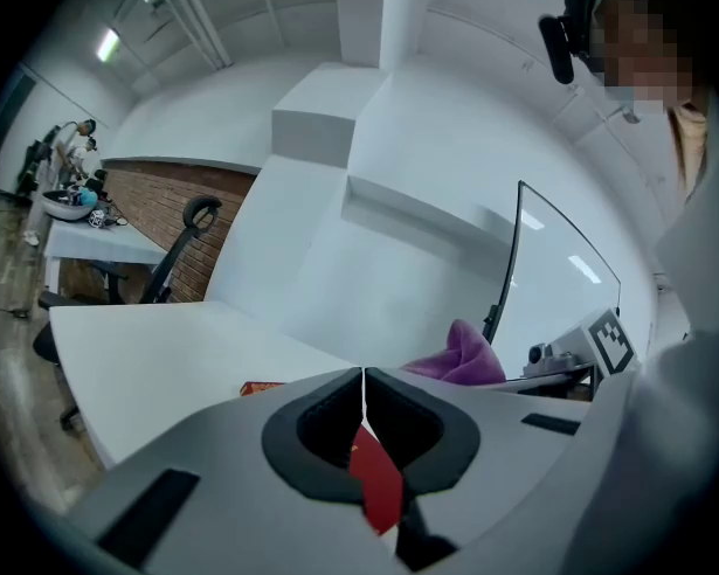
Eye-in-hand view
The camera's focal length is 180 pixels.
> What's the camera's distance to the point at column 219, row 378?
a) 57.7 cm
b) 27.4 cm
b
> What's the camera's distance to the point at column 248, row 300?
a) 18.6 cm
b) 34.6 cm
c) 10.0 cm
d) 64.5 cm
d
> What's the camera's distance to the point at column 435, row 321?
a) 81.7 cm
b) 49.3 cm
a
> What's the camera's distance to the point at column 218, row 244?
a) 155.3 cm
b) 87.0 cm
b
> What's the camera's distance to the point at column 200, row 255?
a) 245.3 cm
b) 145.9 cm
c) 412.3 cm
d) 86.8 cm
d
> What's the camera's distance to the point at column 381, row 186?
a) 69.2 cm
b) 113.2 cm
a
